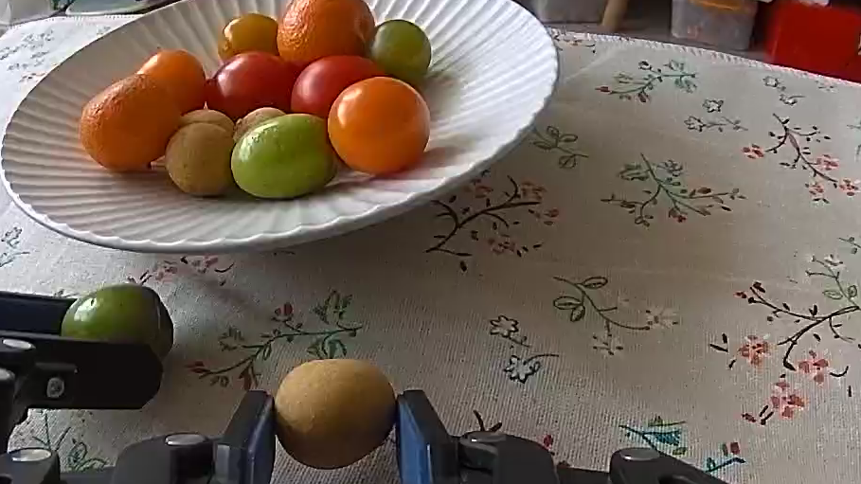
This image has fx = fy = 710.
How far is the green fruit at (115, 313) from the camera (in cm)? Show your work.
Actual span ≈ 2.9 cm
Edges: (73, 303), (173, 328)
Span in the image = sqrt((173 - 73)^2 + (328 - 303)^2) = 103 px
Distance = focal length * actual span / span in the image = 710 * 2.9 / 103 = 20.0 cm
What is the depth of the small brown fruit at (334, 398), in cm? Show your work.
Actual span ≈ 2.1 cm
Edges: (332, 359), (340, 467)
Span in the image = sqrt((340 - 332)^2 + (467 - 359)^2) = 108 px
Distance = focal length * actual span / span in the image = 710 * 2.1 / 108 = 13.8 cm
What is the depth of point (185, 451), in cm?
9.5
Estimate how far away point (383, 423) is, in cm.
13.0
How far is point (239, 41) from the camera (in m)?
0.283
